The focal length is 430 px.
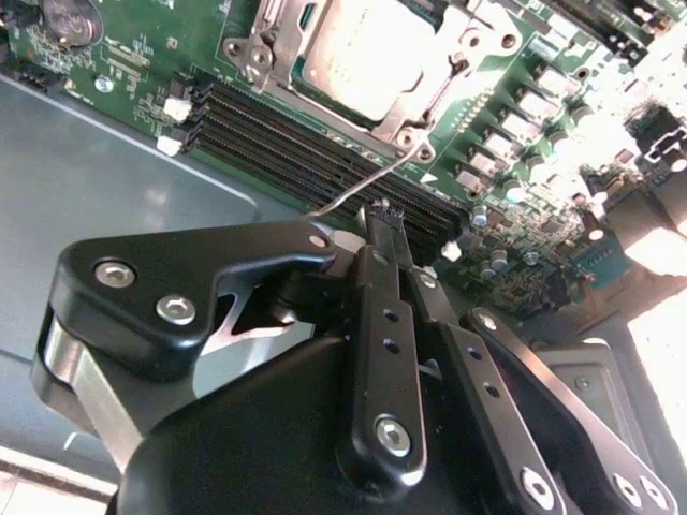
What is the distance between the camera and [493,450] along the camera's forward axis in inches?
2.71

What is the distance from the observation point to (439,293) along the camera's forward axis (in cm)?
12.3

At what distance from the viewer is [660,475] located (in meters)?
0.154

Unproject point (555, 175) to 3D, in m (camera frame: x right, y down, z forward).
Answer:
(0.097, -0.036, 0.192)

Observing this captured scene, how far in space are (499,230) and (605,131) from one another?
0.209 feet

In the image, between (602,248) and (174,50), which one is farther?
(602,248)

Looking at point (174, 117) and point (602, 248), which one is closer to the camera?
point (174, 117)

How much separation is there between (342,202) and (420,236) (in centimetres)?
4.5

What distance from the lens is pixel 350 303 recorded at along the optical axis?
0.099 meters

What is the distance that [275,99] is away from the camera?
189 mm

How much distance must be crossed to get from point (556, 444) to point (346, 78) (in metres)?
0.143

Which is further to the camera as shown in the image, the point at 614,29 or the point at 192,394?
the point at 614,29

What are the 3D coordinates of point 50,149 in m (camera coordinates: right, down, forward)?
(-0.128, -0.046, 0.185)

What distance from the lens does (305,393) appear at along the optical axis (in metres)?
0.073

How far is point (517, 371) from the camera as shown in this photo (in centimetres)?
10.4

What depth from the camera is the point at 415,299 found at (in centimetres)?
11.5

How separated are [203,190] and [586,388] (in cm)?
19.7
